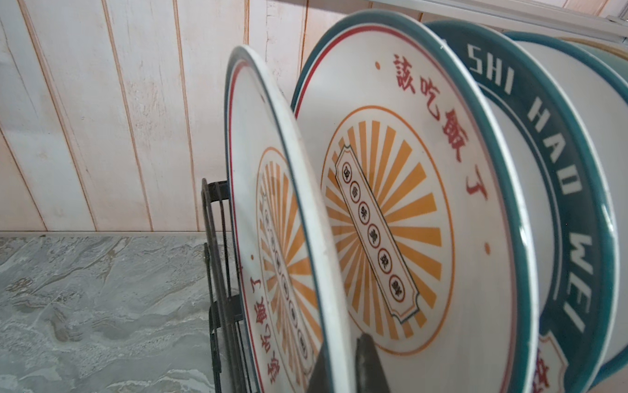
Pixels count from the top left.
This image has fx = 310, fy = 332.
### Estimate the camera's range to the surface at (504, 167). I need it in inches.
Somewhere near 3.0 in.

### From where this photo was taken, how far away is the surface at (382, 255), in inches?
I'd say 6.4 in.

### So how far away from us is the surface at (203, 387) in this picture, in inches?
It's 14.9 in away.

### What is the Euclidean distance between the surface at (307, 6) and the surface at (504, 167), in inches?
~13.5 in

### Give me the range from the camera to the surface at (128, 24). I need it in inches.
Roughly 13.8 in from the viewpoint.

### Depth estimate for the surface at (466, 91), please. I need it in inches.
It's about 3.3 in away.

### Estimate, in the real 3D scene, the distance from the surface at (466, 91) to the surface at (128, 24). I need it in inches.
It comes to 15.3 in.

